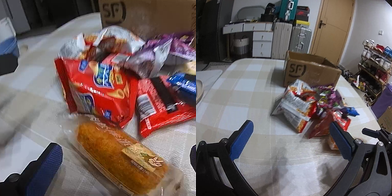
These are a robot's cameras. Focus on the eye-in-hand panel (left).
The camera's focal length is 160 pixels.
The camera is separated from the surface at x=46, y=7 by 234.7 centimeters.
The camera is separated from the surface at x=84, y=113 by 18.4 centimeters.
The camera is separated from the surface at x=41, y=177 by 8.1 centimeters.
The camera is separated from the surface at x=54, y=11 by 229.2 centimeters.
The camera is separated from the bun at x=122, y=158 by 12.2 centimeters.
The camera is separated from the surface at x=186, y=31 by 23.1 centimeters.
